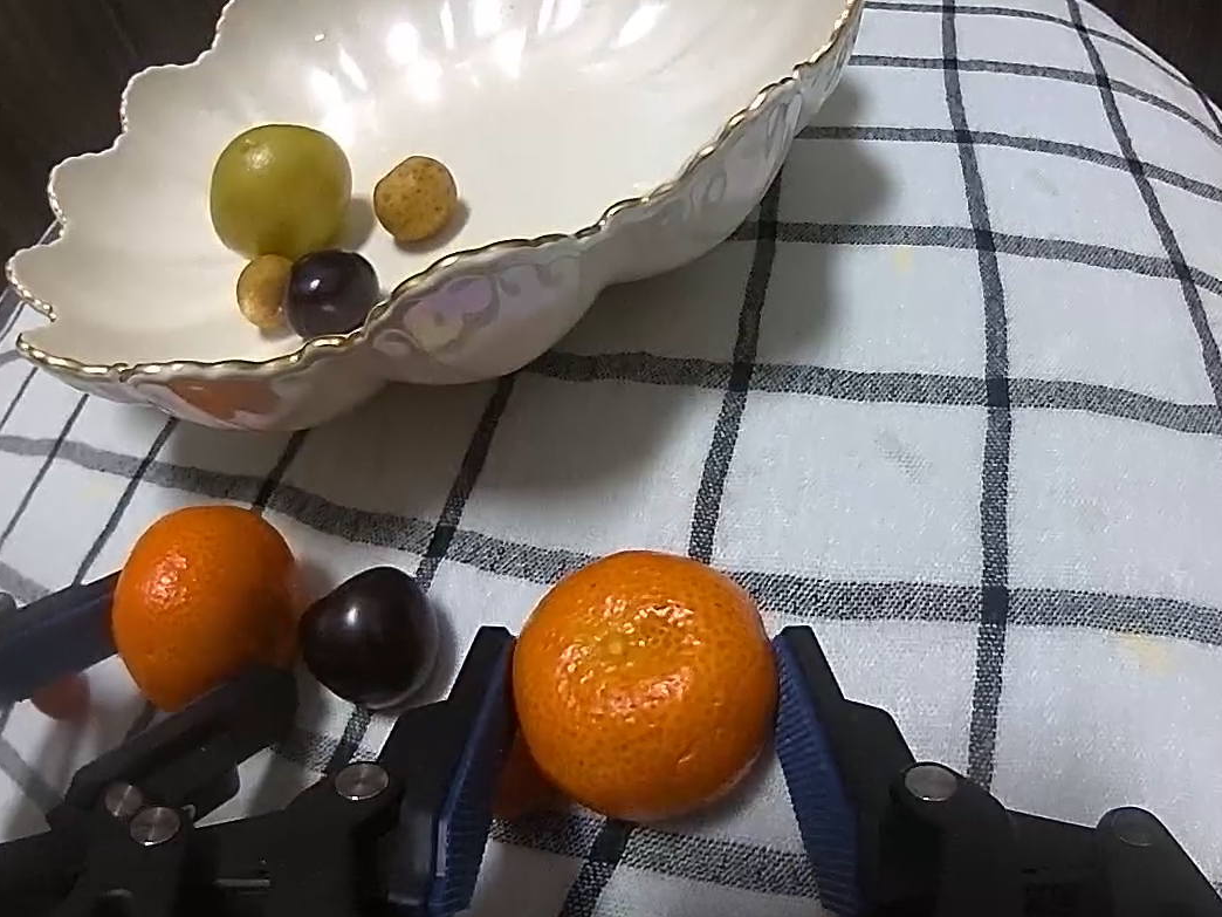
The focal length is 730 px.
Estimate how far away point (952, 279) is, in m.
0.17
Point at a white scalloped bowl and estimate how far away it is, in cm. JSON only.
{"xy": [610, 63], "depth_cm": 24.7}
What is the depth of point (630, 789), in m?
0.10
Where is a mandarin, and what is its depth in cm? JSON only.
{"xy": [643, 671], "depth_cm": 9.9}
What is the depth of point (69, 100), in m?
0.64
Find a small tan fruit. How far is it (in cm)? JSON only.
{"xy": [414, 202], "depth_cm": 19.2}
